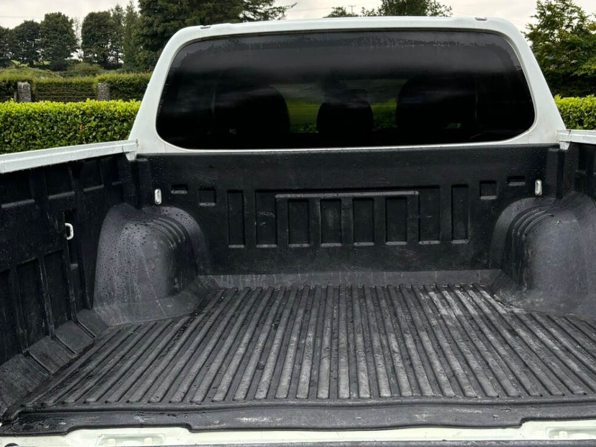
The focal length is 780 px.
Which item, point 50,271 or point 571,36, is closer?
point 50,271

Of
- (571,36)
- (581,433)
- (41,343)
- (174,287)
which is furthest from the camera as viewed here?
(571,36)

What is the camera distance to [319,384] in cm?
252

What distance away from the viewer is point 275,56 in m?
3.83

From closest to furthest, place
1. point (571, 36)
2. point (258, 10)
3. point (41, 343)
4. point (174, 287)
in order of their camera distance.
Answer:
point (41, 343) → point (174, 287) → point (571, 36) → point (258, 10)

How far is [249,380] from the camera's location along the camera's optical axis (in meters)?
2.59

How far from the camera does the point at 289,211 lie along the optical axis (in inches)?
152

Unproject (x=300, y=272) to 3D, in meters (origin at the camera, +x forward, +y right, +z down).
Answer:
(3.86, 0.01, 0.24)

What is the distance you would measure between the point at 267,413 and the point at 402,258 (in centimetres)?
171

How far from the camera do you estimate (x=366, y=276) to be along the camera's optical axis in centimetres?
383

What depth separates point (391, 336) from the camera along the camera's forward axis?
3043mm

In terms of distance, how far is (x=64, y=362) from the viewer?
2.73 m

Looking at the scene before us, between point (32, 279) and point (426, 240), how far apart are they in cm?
192

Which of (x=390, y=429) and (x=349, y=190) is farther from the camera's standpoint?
(x=349, y=190)

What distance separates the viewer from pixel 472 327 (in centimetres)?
309

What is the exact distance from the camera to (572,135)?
351 cm

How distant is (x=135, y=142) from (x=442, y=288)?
1.66 meters

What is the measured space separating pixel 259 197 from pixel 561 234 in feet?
4.72

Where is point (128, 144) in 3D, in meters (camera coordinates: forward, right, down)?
(3.79, -0.81, -0.38)

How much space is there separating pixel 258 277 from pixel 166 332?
0.81 metres

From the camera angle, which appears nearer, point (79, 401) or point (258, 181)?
point (79, 401)

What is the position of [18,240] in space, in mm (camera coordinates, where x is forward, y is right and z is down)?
(2562, -911, 57)

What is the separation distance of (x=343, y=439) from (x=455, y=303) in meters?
1.48
